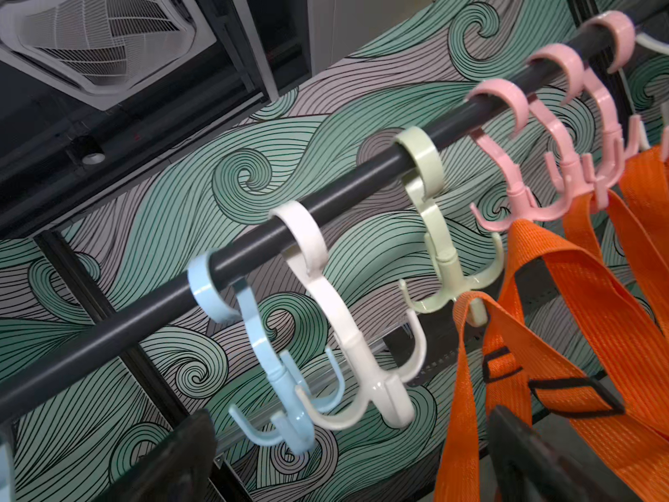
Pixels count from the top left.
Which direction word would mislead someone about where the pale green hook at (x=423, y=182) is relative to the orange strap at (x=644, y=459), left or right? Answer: right
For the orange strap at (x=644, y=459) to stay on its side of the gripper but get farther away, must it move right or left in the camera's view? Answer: right
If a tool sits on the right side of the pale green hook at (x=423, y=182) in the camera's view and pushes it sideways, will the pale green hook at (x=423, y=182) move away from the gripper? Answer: no
